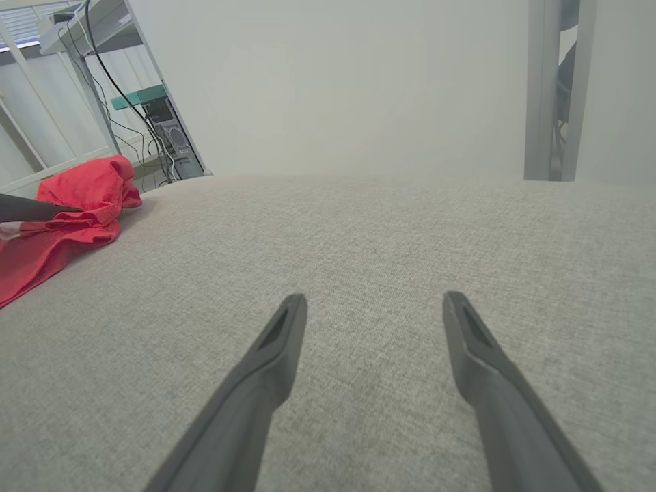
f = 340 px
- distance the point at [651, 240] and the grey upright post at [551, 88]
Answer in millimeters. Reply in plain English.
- The estimated distance from the grey upright post at [551, 88] to the point at [651, 240] is 392 millimeters.
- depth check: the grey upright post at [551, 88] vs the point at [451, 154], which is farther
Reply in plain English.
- Of the grey upright post at [551, 88] and the point at [451, 154], the one farther from the camera is the point at [451, 154].
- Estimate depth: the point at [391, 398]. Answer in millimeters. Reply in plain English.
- The point at [391, 398] appears at a camera distance of 105 millimeters.
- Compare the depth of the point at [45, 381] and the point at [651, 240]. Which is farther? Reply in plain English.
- Out of the point at [45, 381] and the point at [651, 240], the one further from the camera is the point at [45, 381].
